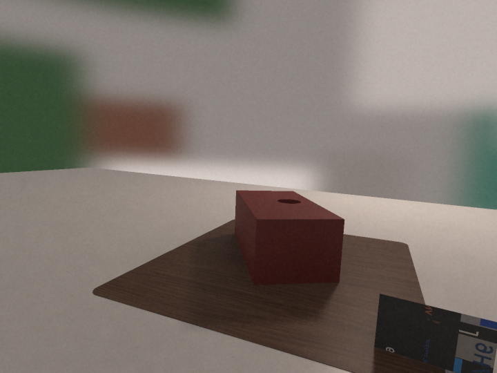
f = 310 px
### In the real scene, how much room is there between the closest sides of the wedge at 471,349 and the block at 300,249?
64 mm.

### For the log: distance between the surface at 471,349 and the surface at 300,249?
141 mm.

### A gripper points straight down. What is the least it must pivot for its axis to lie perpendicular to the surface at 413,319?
90°.

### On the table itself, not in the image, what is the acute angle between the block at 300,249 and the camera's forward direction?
9°.

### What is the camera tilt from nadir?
82°.

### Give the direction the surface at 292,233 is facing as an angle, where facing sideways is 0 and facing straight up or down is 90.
0°.

